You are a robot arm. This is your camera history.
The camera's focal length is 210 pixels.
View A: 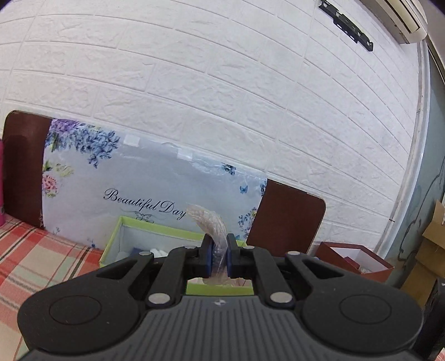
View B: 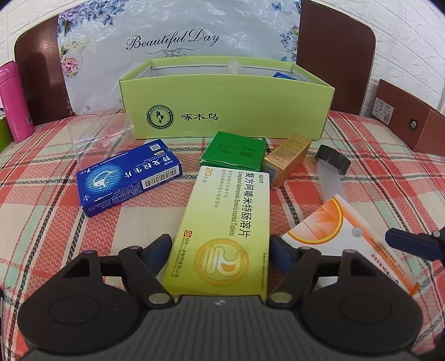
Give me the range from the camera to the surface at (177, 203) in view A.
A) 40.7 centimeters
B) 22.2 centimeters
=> A
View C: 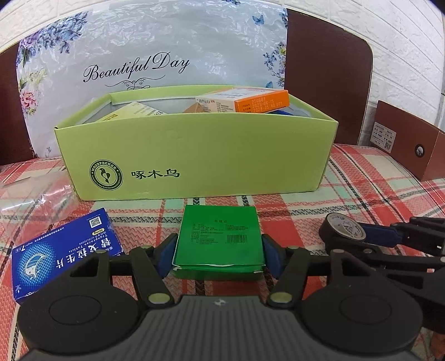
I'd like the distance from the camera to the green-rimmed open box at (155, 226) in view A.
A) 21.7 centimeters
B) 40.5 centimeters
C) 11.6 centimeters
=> B
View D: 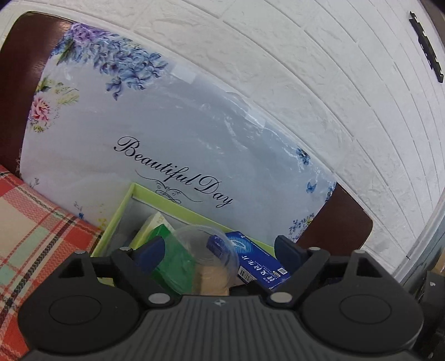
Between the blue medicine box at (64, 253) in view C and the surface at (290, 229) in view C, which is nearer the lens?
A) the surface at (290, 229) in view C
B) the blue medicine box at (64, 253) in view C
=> B
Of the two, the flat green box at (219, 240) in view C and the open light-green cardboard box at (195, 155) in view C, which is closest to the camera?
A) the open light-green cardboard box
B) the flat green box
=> B
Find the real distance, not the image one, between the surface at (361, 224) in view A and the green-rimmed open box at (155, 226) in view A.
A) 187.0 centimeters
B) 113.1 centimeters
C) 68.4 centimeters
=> C
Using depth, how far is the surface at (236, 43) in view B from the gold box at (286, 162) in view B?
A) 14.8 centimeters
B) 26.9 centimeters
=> B
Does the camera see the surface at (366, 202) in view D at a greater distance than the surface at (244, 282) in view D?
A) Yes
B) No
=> A
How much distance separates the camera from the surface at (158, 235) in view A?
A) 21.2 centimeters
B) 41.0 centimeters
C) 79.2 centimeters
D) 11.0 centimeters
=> B
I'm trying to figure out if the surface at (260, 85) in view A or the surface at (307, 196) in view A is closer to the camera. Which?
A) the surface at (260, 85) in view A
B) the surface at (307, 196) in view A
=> A
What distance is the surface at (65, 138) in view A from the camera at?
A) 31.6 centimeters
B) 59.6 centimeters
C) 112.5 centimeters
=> A
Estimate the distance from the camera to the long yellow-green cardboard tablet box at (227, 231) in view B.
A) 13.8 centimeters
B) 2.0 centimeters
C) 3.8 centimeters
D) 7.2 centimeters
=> A
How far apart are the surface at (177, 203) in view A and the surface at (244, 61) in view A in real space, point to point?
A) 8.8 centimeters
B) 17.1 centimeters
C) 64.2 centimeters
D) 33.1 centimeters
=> D
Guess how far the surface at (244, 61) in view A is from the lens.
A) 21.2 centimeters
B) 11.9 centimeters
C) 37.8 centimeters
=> C
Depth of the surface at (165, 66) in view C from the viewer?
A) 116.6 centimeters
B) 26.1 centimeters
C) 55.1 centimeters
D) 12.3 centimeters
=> B
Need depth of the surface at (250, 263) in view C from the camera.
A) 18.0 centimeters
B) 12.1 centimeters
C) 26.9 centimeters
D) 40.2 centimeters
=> B
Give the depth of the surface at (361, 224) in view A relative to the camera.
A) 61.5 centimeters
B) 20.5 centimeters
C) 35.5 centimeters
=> A
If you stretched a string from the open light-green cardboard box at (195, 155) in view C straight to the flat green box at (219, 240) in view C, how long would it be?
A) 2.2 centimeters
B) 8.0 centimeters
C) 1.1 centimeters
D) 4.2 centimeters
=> B
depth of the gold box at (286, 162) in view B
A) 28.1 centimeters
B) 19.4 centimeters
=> B
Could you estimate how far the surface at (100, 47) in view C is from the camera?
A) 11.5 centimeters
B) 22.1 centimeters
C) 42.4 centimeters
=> B
